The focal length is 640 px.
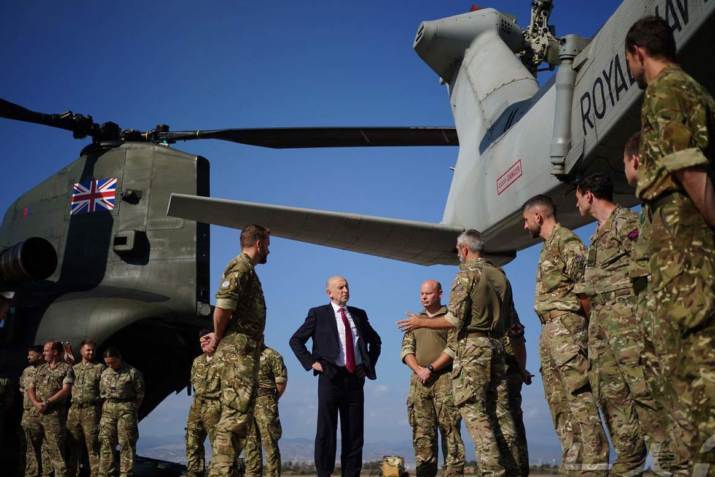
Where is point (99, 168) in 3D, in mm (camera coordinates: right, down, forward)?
(-4083, -1105, 10237)

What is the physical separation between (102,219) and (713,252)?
30.6 ft

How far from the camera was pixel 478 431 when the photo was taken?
13.0 feet

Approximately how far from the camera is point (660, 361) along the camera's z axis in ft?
7.83

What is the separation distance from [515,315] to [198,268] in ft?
17.7

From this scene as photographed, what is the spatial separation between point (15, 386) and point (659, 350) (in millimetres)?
8482

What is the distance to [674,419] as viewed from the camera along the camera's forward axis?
2231 millimetres

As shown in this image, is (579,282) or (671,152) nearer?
(671,152)

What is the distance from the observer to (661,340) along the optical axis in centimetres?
225

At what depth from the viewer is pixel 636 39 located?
252cm

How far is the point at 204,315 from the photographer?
30.2 feet

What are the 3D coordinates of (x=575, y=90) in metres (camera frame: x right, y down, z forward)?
(2.22, -1.51, 6.49)

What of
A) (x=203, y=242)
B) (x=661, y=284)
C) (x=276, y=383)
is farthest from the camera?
(x=203, y=242)

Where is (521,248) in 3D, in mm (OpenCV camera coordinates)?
(2297, 142, 8934)

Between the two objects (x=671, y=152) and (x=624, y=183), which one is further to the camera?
(x=624, y=183)

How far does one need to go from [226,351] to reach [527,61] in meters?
8.61

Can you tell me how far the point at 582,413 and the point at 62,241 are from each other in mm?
8710

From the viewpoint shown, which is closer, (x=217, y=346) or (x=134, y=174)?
(x=217, y=346)

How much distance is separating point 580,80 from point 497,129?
2.48 meters

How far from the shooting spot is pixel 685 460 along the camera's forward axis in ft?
7.72

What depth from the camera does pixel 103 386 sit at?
7589mm

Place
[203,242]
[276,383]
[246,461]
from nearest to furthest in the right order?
[246,461]
[276,383]
[203,242]

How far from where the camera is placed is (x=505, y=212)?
8.18 m
